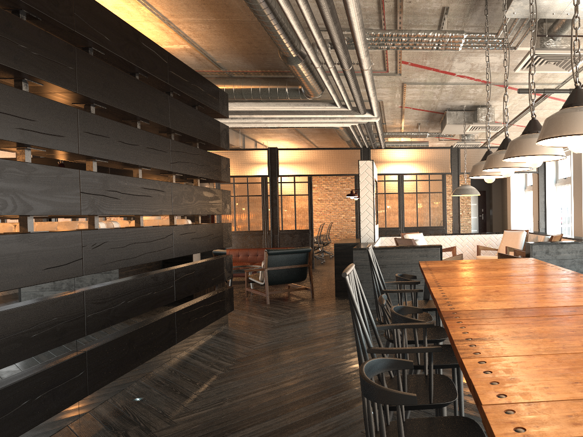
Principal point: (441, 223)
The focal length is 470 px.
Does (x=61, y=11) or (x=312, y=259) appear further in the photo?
(x=312, y=259)

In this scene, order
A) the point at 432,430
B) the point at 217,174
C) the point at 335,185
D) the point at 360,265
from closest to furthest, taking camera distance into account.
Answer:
the point at 432,430, the point at 217,174, the point at 360,265, the point at 335,185

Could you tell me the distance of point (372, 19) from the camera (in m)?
4.45

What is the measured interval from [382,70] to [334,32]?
237 centimetres

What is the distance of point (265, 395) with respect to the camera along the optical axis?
3345 mm

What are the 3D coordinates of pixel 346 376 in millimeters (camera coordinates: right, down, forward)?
(-738, 1197, 3686)

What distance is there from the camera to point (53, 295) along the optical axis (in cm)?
282

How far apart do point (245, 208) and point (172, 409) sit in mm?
8681

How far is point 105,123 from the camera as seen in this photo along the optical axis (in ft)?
10.7

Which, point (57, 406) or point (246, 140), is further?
point (246, 140)

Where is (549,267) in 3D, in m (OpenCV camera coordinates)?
(0.90, 0.37, 3.92)

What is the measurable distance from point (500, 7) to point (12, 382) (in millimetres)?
4298

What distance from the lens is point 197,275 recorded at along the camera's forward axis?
473cm

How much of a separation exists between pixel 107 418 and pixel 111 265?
3.31ft

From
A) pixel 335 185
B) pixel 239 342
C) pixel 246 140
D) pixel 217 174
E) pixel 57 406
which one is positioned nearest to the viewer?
pixel 57 406

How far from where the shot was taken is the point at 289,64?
4.66m

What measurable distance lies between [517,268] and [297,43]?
114 inches

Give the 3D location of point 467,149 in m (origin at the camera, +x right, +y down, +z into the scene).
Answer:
(0.57, -1.65, 10.57)

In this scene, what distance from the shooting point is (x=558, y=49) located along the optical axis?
4.42 m

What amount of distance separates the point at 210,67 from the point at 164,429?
448 cm

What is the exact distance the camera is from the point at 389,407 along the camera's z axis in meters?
1.96

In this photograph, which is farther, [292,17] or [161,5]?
[161,5]

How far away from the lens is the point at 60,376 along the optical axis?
279 centimetres
